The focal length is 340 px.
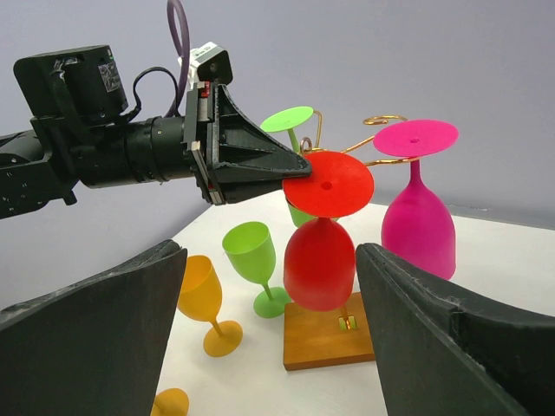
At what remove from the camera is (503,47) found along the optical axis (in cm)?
53.3

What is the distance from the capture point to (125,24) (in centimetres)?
79.9

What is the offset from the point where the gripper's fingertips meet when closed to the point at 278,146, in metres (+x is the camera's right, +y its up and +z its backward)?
(0.006, 0.069, -0.145)

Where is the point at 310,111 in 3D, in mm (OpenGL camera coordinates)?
(47, 124, -447)

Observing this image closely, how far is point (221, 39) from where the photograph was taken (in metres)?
0.871

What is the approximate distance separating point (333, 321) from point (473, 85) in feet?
1.554

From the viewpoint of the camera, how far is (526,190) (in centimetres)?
63.9

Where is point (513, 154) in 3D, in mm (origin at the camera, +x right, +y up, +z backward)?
(436, 93, -616)

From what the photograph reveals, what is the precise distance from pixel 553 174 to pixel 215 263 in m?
0.695

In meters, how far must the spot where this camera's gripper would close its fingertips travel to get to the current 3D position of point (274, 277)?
0.575

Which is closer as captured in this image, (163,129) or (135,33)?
(163,129)

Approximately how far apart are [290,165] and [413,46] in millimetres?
478

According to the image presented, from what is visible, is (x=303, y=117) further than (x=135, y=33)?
No

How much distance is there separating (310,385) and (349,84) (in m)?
0.586

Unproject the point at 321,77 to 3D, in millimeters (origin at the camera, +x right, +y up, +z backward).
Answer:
(104, 288, -763)

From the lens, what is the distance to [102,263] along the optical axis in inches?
33.47

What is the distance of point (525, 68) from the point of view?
1.747ft

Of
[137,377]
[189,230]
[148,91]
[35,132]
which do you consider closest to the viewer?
[137,377]

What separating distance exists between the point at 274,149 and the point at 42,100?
0.610 feet

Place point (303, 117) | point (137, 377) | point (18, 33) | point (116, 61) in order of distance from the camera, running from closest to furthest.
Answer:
point (137, 377)
point (303, 117)
point (18, 33)
point (116, 61)

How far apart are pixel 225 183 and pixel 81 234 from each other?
66.6 centimetres

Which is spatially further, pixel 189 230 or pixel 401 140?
pixel 189 230

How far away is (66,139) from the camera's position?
0.280 m

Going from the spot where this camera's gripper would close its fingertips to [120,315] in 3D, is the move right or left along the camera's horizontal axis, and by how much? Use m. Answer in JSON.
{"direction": "left", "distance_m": 0.038}

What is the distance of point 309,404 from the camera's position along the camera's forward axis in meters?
0.476

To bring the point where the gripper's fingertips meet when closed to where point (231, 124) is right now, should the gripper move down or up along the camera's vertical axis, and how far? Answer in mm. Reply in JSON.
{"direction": "up", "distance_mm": 92}

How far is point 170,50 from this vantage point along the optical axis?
898mm
